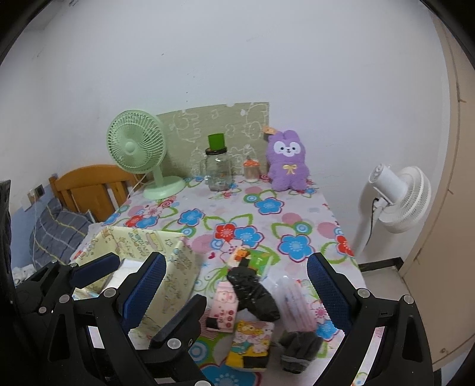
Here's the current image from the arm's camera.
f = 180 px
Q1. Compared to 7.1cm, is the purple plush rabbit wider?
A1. yes

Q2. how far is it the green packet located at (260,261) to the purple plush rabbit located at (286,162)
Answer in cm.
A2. roughly 36.2cm

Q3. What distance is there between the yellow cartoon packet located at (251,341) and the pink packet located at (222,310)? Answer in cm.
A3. roughly 7.6cm

